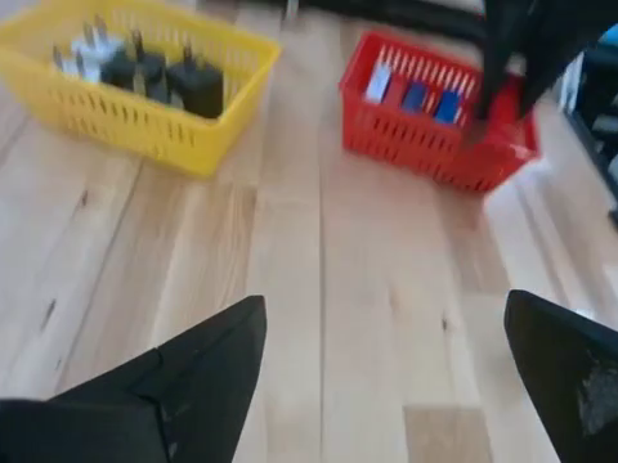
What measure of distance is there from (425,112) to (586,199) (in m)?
0.166

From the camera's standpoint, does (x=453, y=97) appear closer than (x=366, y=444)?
No

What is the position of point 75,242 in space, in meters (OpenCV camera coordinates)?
(-0.131, 0.006, 0.249)

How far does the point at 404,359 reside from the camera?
23.0 cm

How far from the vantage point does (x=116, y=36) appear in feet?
1.073

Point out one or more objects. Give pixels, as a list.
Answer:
- red mesh basket (434, 122)

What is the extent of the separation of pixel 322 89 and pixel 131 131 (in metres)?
0.182

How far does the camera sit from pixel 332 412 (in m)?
0.207

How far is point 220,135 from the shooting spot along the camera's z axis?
26.1 centimetres

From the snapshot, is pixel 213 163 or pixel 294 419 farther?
pixel 213 163

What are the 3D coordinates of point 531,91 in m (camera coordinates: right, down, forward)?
(0.115, -0.072, 0.204)

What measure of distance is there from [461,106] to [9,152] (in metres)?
0.342

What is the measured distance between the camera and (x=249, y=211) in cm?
28.2

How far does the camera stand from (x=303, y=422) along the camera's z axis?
0.202 meters

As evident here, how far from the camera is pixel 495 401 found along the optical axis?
0.221 meters

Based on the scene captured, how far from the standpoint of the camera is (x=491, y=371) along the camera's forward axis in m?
0.232

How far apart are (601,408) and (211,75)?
0.298 m

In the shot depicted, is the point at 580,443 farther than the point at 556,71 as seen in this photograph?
No
